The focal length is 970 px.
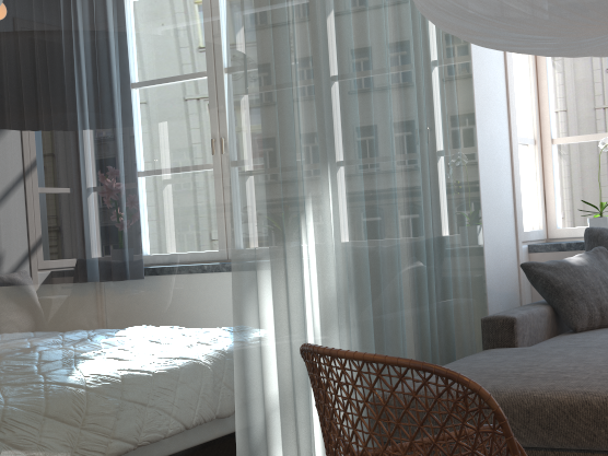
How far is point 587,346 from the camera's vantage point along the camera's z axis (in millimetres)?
3560

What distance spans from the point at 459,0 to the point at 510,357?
4.71ft

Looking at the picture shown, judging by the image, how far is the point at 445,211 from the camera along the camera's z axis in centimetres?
415

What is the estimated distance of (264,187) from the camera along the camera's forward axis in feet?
9.85

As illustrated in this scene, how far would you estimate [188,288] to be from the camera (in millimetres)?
2670

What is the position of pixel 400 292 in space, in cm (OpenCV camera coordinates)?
(38, 25, 374)

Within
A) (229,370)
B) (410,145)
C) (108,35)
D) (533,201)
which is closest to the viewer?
(108,35)

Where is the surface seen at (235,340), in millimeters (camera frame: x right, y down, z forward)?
(-195, 326, 2832)

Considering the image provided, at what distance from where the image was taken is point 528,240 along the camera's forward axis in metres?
5.04

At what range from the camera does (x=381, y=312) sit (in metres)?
3.60

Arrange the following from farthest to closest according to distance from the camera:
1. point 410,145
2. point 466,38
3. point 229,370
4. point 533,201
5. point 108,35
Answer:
1. point 533,201
2. point 410,145
3. point 466,38
4. point 229,370
5. point 108,35

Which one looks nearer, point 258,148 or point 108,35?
point 108,35

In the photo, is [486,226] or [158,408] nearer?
[158,408]

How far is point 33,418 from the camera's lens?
2.20 metres

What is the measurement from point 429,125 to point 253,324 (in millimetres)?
1521

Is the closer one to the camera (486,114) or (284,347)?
(284,347)

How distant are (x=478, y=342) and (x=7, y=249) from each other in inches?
106

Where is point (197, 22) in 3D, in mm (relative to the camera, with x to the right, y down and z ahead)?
(-296, -578, 2777)

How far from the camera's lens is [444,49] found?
4.25 meters

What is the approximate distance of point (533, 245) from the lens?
16.5 feet

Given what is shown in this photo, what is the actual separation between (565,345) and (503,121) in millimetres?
1532

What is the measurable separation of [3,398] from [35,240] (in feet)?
1.16

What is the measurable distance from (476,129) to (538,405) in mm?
2000
